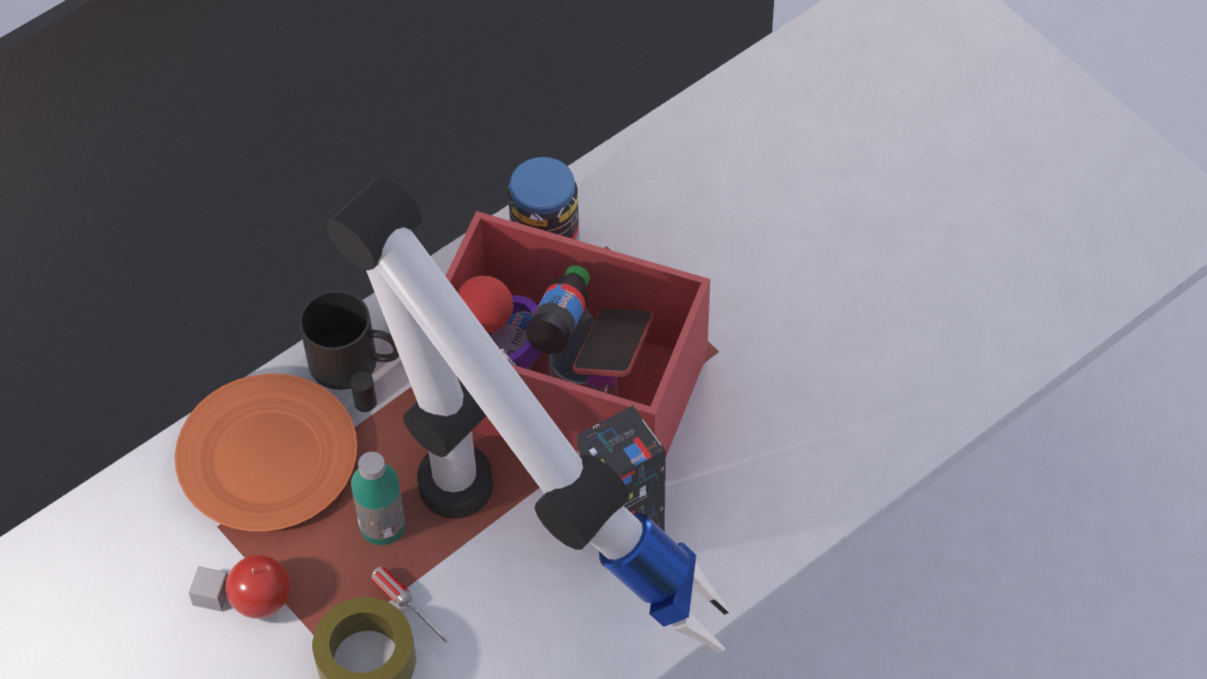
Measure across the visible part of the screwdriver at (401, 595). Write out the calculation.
Physical size ≈ 12.3 cm
Edges: (375, 569), (446, 641)
Size in the image = √((446 − 375)² + (641 − 569)²) = 101 px
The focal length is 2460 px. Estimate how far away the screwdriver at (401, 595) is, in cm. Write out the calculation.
Distance from the camera = focal length × physical size ÷ size in the image = 2460 × 12.3 ÷ 101 = 299.6 cm
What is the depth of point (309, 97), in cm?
329.2
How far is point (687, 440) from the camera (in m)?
3.02
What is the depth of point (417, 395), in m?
2.79
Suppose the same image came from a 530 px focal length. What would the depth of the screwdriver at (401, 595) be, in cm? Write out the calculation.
Distance from the camera = focal length × physical size ÷ size in the image = 530 × 12.3 ÷ 101 = 64.5 cm
